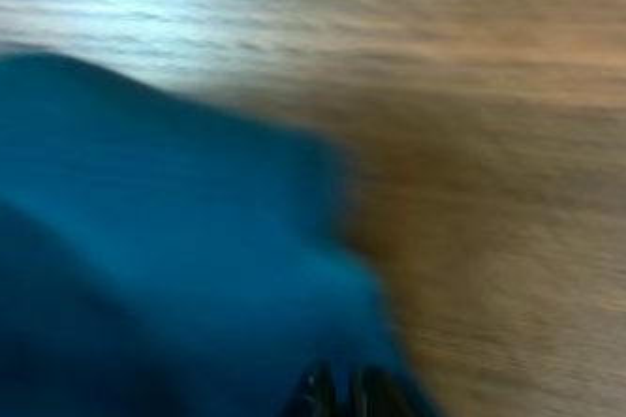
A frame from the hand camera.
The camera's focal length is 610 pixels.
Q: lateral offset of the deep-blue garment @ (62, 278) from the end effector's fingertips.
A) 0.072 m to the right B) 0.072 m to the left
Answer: B
